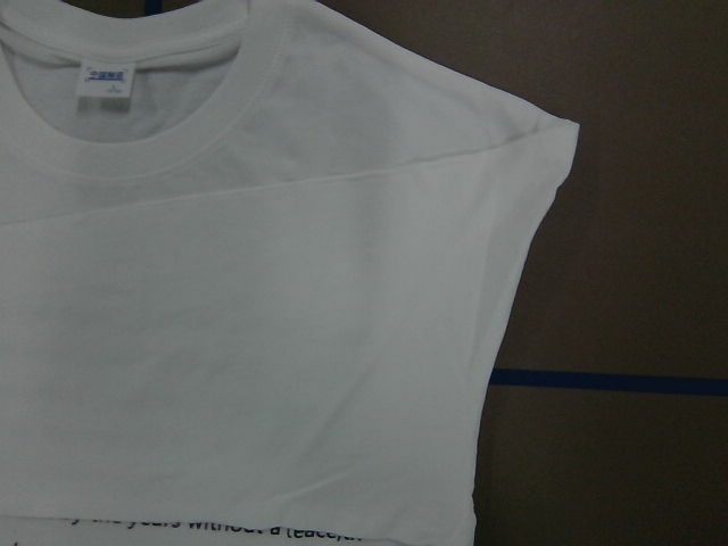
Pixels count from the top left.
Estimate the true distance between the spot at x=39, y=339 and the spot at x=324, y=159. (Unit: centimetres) Somewhere around 19.4 cm.
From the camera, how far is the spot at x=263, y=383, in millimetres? Approximately 302 mm.
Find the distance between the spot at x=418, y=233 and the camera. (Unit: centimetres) Roughly 30.8 cm from the viewpoint.
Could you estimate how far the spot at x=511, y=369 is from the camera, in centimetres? 31.2 cm.
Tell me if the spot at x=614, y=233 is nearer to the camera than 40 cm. yes
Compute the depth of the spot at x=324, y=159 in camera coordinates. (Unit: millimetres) The spot at x=324, y=159 sits about 308 mm away.
